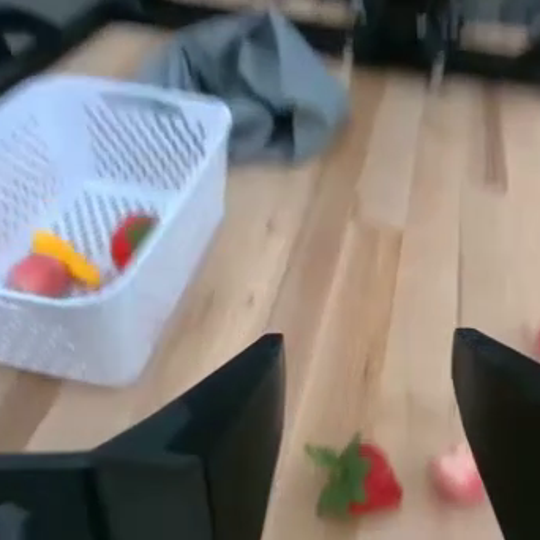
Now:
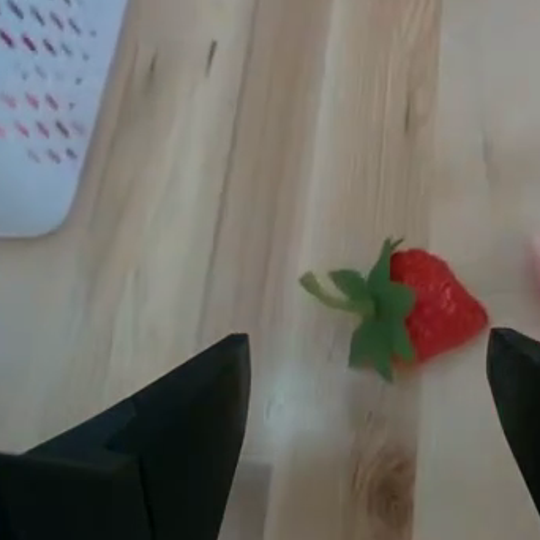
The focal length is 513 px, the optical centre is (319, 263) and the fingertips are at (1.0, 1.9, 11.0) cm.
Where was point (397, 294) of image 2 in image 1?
[360, 464]
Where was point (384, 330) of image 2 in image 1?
[347, 487]
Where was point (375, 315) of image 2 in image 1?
[341, 477]
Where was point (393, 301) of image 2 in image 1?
[356, 468]
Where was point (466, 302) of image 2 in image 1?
[394, 480]
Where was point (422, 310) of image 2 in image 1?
[371, 477]
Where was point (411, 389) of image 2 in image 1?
[354, 532]
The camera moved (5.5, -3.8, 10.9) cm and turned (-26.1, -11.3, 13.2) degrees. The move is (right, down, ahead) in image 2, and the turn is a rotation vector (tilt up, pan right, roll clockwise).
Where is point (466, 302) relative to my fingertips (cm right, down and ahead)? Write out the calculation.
In image 1: (394, 480)
Lens distortion: small
Without the rotation = (394, 480) rotated by (26.1, 11.3, -13.2) degrees = (514, 207)
Shift in y = 207 - 302 = -95 px
Pixels from centre = 207 - 263 = -56 px
Depth = (focal length * move down - pixels from centre * move ahead) / shift = (513 * (-3.8) - (-56) * 10.9) / (-95) = (-1949.4 - (-610.4)) / (-95) = -1339 / (-95) = 14.1 cm
Right of the camera = (x - centre x) * depth / focal length = (466 - 319) * 14.1 / 513 = 4.0 cm
Down from the camera = (y - centre y) * depth / focal length = (302 - 263) * 14.1 / 513 = 1.1 cm
Offset = (right, down, depth) - fingertips = (4.0, 1.1, 14.1) - (1.0, 1.9, 11.0) = (3.0, -0.8, 3.1) cm
Between the fingers? no
